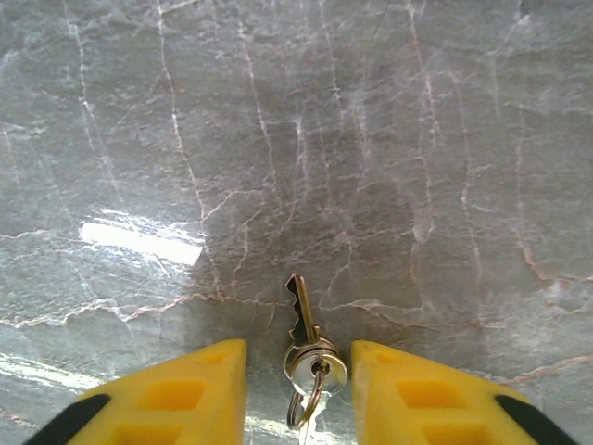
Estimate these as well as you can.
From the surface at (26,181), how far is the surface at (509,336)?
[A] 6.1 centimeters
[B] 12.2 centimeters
[B] 12.2 centimeters
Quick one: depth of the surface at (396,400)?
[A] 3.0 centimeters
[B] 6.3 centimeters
[B] 6.3 centimeters
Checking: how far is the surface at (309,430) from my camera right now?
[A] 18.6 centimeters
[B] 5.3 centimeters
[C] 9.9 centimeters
[C] 9.9 centimeters
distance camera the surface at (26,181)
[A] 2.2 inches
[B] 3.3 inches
[B] 3.3 inches
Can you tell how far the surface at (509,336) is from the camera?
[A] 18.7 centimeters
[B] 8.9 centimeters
[B] 8.9 centimeters
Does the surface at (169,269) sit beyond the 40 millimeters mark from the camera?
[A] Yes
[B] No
[A] Yes
